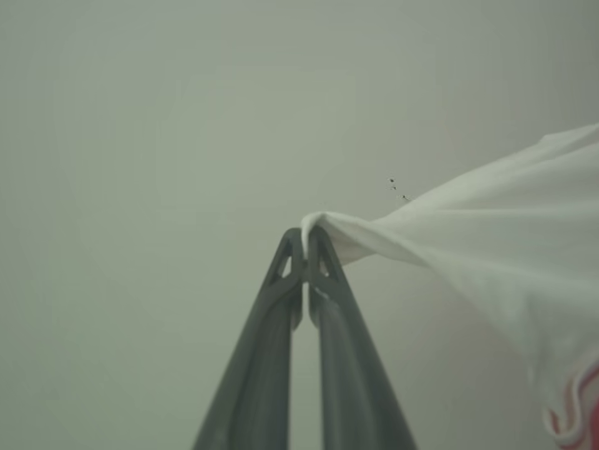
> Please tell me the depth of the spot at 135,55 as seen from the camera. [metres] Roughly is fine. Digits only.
0.39
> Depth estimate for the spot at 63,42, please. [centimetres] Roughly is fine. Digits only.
39
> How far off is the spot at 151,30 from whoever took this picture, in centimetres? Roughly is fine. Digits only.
39
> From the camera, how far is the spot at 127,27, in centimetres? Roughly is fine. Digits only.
39
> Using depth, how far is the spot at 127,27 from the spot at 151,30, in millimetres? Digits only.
31
